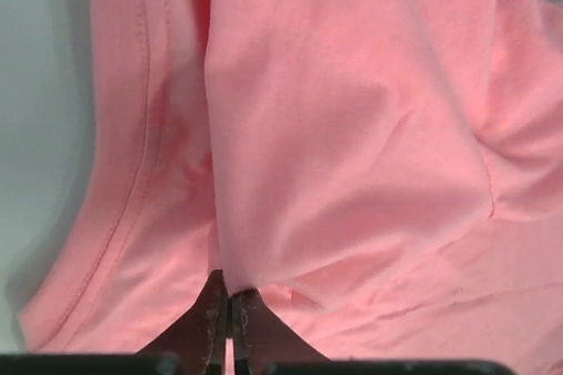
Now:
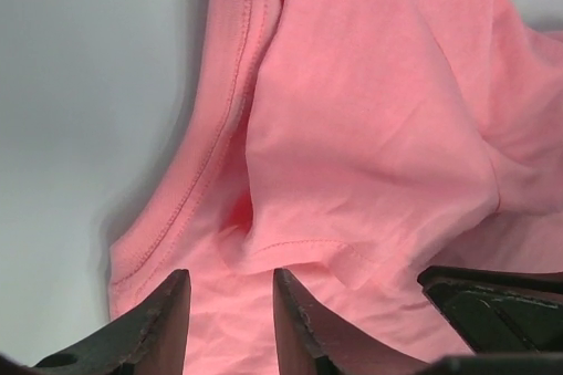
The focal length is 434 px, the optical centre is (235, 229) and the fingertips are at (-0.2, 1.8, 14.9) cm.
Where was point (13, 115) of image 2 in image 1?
out of view
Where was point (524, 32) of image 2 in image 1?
[537, 9]
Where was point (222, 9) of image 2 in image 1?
[109, 28]
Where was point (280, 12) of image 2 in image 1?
[205, 17]
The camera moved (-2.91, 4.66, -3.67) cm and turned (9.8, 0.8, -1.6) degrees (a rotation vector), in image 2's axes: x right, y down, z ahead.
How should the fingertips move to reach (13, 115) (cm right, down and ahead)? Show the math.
Match in image 1: out of view, so can't triangulate
Depth: about 15.5 cm
Right of the camera = (x - centre x) * depth / focal length = (13 - 235) * 15.5 / 434 = -7.9 cm
Down from the camera = (y - centre y) * depth / focal length = (115 - 229) * 15.5 / 434 = -4.1 cm
From the fingertips = (right, down, depth) - fingertips = (-7.9, -4.1, 15.5) - (-0.2, 1.8, 14.9) = (-7.7, -5.9, 0.6) cm
Is that point where the fingertips would close? no
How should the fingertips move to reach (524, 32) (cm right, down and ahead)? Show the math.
Match in image 1: (537, 9)
Lens distortion: small
Corrected for the turn = (537, 9) rotated by (-9.8, -0.8, 1.6) degrees = (513, 105)
Parallax in y = 105 - 32 = 73 px
Pixels from centre = 105 - 229 = -124 px
Depth = (focal length * move down - pixels from centre * move ahead) / parallax = (434 * 4.66 - (-124) * (-3.67)) / 73 = (2022.44 - 455.08) / 73 = 1567.36 / 73 = 21.5 cm
Right of the camera: about 14.6 cm
Down from the camera: about -9.8 cm
From the fingertips = (right, down, depth) - fingertips = (14.6, -9.8, 21.5) - (-0.2, 1.8, 14.9) = (14.8, -11.6, 6.6) cm
Is that point where the fingertips would close? no
